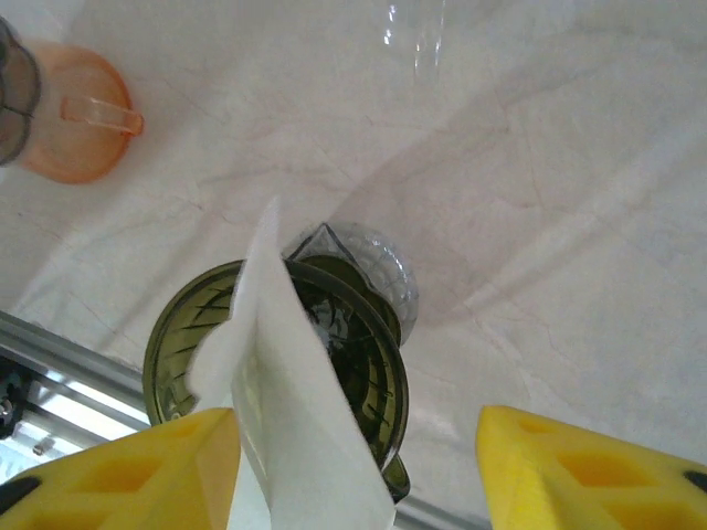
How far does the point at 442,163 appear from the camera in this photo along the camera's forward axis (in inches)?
12.31

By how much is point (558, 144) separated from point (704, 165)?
0.312 ft

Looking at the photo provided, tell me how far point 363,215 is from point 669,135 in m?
0.21

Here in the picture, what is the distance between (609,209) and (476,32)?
0.505 feet

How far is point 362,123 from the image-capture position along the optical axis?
1.041 feet

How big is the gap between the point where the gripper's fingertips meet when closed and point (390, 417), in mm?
78

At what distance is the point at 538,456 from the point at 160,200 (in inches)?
13.47

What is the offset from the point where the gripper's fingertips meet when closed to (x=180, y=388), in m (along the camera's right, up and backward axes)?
(-0.072, -0.016, -0.088)

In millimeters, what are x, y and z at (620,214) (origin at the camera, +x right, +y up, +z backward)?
(189, 36, -300)

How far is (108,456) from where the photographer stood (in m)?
0.07

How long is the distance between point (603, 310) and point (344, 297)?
237 millimetres

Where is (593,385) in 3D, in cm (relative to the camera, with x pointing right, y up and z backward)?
(18.0, -8.7, -31.6)

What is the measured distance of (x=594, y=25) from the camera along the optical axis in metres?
0.29

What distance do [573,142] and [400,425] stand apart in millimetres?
243

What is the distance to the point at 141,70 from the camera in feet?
1.10

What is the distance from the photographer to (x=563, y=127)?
0.979 feet

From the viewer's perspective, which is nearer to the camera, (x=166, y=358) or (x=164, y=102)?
(x=166, y=358)

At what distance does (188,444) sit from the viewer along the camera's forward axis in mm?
74

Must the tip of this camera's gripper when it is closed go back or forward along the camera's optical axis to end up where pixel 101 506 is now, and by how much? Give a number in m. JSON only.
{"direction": "back", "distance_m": 0.035}

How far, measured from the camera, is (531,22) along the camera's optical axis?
0.29 m

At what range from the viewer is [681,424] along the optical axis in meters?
0.31

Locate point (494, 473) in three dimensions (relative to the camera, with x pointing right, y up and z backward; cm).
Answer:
(2.9, -4.0, -8.4)

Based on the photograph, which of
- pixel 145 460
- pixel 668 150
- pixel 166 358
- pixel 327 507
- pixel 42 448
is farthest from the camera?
pixel 42 448

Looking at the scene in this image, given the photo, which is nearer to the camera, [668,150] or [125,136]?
[668,150]

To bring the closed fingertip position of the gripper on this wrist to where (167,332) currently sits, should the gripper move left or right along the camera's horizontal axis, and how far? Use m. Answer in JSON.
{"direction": "left", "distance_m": 0.074}

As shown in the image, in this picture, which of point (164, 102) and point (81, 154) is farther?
point (164, 102)

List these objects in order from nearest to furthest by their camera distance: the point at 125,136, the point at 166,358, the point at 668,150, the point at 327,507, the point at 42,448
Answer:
1. the point at 327,507
2. the point at 166,358
3. the point at 668,150
4. the point at 125,136
5. the point at 42,448
